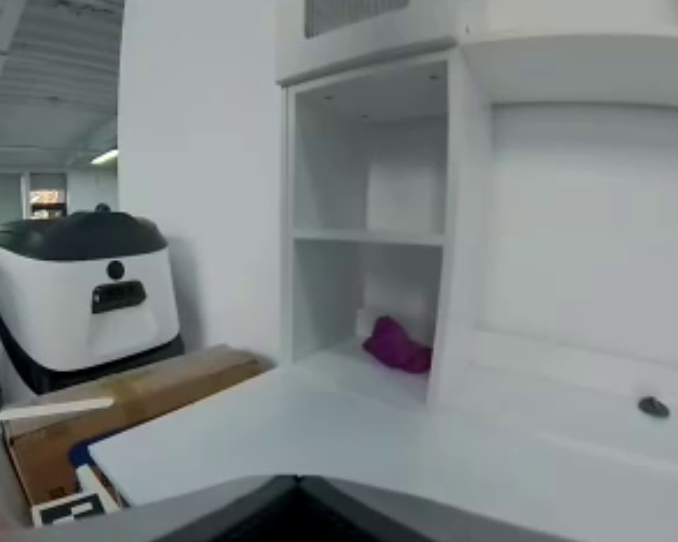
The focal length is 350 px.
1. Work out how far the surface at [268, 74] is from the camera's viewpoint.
I'd say 86.6 centimetres.
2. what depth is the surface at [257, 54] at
Somewhere near 88.1 centimetres.
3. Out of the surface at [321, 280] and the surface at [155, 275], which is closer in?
Pretty sure it's the surface at [321, 280].
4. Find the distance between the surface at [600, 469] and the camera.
That's 33.9 centimetres.
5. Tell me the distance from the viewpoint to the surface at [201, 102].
I'd say 104.9 centimetres.
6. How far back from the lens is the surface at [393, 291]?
76.0 centimetres or so.
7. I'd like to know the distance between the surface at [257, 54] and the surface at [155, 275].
Roughly 70.4 centimetres.
